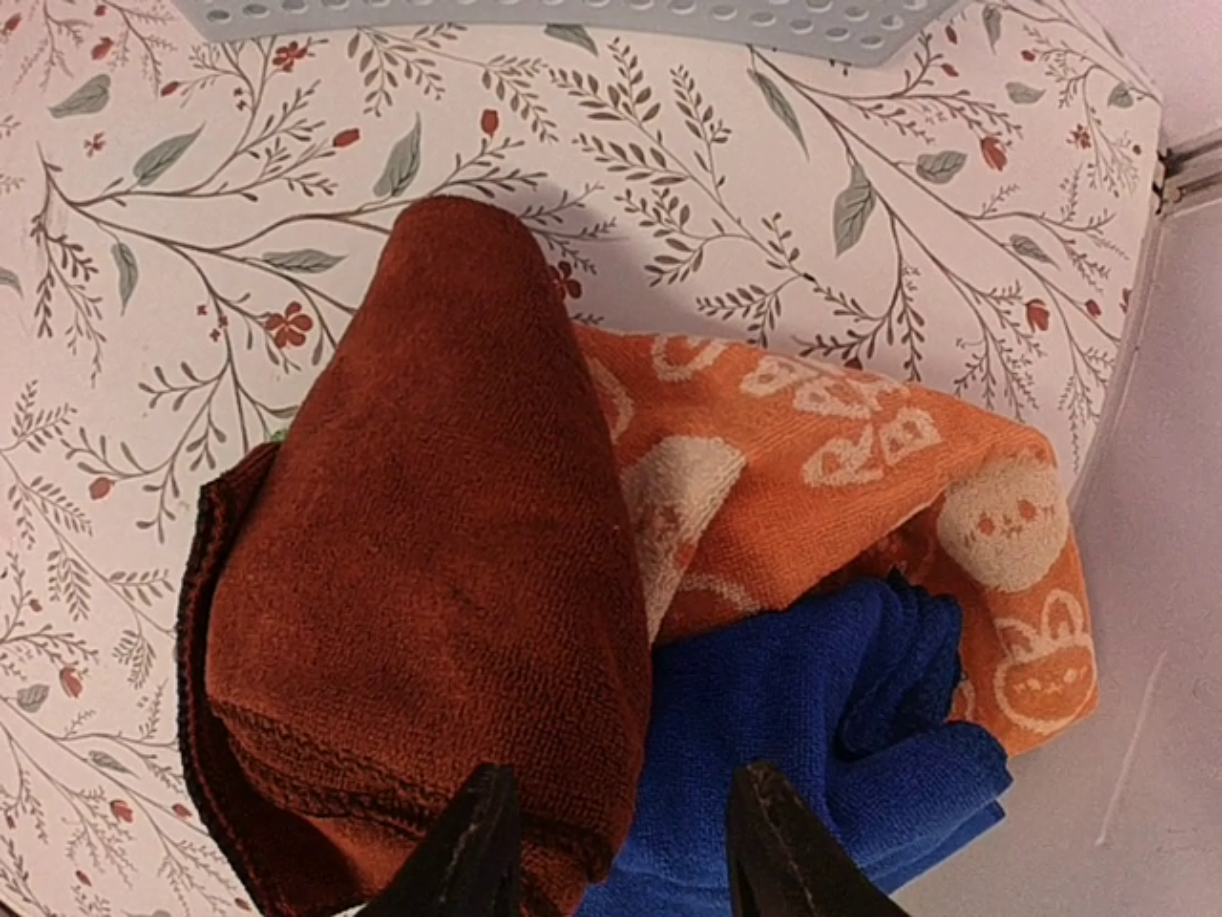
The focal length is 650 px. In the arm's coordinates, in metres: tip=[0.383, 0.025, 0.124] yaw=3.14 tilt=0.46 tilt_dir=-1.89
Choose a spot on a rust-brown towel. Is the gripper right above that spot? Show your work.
Rust-brown towel: pixel (413, 610)
Going straight down, the gripper lands at: (606, 741)
Error right in the image ≈ -0.034 m
Error up in the image ≈ 0.025 m
Image right, in the arm's axes = (cos(yaw), sin(yaw)) = (cos(3.14), sin(3.14)) = (-1.000, 0.002)
Image up, in the arm's axes = (-sin(yaw), cos(yaw)) = (-0.002, -1.000)
Move = error right × image right + error up × image up = -0.034 × (-1.000, 0.002) + 0.025 × (-0.002, -1.000) = (0.034, -0.025) m
New position = tip + move = (0.383, 0.025) + (0.034, -0.025) = (0.417, 0.000) m
Distance to move = √(0.034² + (-0.025)²) = 0.042 m
Lined up (within 0.02 m)? 0.042 ≥ 0.02, so no
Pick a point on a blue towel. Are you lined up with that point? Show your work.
Blue towel: pixel (833, 688)
Going straight down, the gripper lands at: (606, 741)
Error right in the image ≈ 0.059 m
Error up in the image ≈ -0.006 m (as if seen from straight overhead; perspective puts the point's pixel above the landing spot)
Image right, in the arm's axes = (cos(yaw), sin(yaw)) = (cos(3.14), sin(3.14)) = (-1.000, 0.002)
Image up, in the arm's axes = (-sin(yaw), cos(yaw)) = (-0.002, -1.000)
Move = error right × image right + error up × image up = 0.059 × (-1.000, 0.002) + (-0.006) × (-0.002, -1.000) = (-0.059, 0.006) m
New position = tip + move = (0.383, 0.025) + (-0.059, 0.006) = (0.324, 0.031) m
Distance to move = √((-0.059)² + 0.006²) = 0.059 m
Lined up (within 0.02 m)? 0.059 ≥ 0.02, so no
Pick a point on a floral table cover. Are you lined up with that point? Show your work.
Floral table cover: pixel (930, 218)
Going straight down, the gripper lands at: (606, 741)
Error right in the image ≈ 0.146 m
Error up in the image ≈ 0.143 m
Image right, in the arm's axes = (cos(yaw), sin(yaw)) = (cos(3.14), sin(3.14)) = (-1.000, 0.002)
Image up, in the arm's axes = (-sin(yaw), cos(yaw)) = (-0.002, -1.000)
Move = error right × image right + error up × image up = 0.146 × (-1.000, 0.002) + 0.143 × (-0.002, -1.000) = (-0.146, -0.143) m
New position = tip + move = (0.383, 0.025) + (-0.146, -0.143) = (0.237, -0.118) m
Distance to move = √((-0.146)² + (-0.143)²) = 0.204 m
Lined up (within 0.02 m)? 0.204 ≥ 0.02, so no
